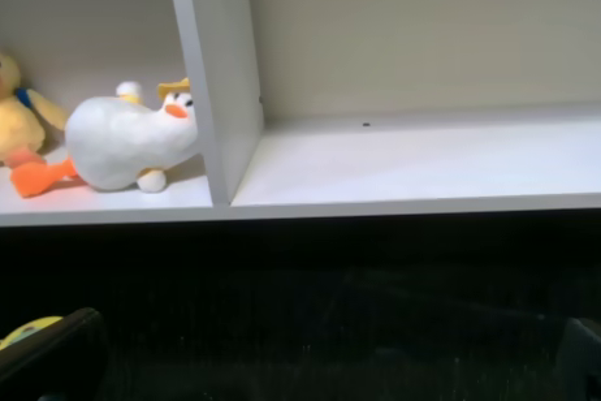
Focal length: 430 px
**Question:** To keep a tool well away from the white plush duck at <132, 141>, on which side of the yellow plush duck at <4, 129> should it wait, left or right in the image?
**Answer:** left

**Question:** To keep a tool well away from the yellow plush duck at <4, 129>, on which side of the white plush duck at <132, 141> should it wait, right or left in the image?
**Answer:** right

